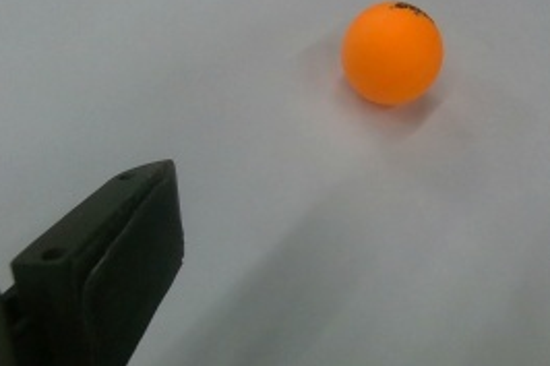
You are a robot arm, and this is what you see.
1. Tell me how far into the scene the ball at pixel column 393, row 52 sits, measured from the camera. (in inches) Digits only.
6.4
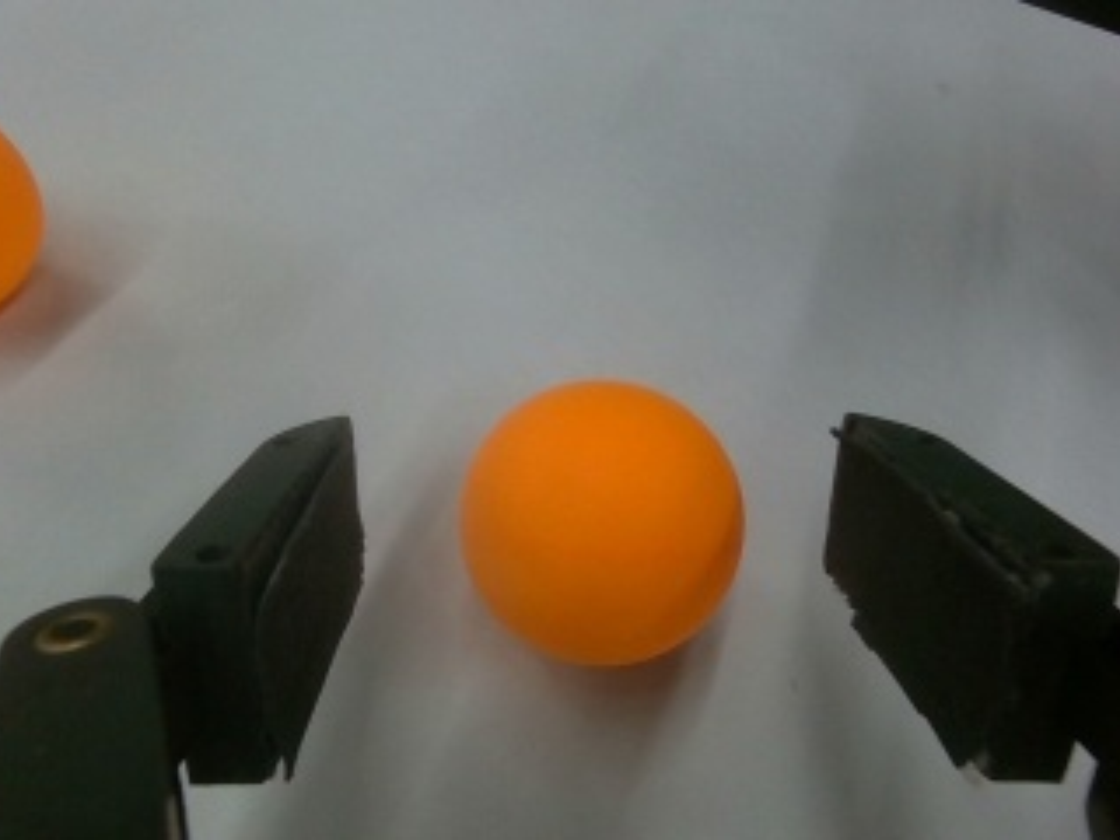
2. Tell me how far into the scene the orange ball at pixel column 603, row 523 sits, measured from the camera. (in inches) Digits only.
3.6
